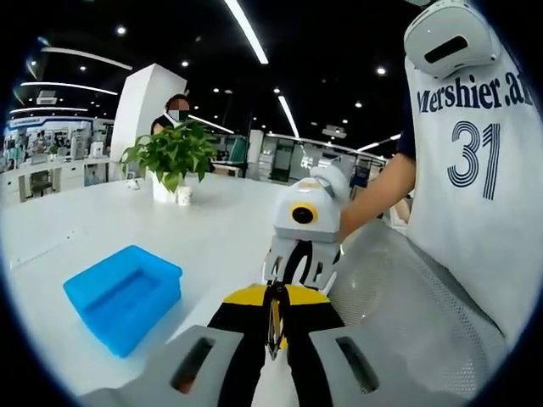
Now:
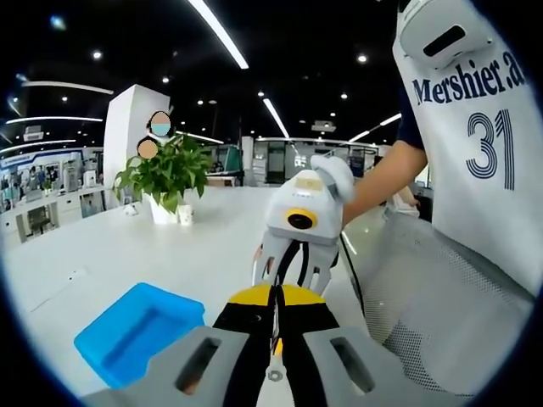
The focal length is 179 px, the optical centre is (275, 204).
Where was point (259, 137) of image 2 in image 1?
[269, 133]
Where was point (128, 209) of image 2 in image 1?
[130, 183]
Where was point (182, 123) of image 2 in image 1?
[196, 107]
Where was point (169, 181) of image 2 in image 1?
[173, 163]
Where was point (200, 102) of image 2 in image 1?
[216, 90]
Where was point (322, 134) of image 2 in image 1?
[332, 139]
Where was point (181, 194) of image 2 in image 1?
[182, 176]
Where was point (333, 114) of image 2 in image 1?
[345, 121]
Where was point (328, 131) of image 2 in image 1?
[339, 136]
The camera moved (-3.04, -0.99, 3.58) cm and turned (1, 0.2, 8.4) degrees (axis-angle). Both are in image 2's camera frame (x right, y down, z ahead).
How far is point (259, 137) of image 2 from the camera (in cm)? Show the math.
In image 1: (269, 133)
Lens distortion: small
Corrected for the turn = (269, 133) rotated by (-1, -0.2, -8.4) degrees = (258, 138)
Disparity in x = 258 - 259 = -1 px, too small to triangulate
Depth ≈ 518.6 cm
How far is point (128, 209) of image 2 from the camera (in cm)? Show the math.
In image 1: (130, 183)
Lens distortion: too large to triangulate
Depth ≈ 69.7 cm
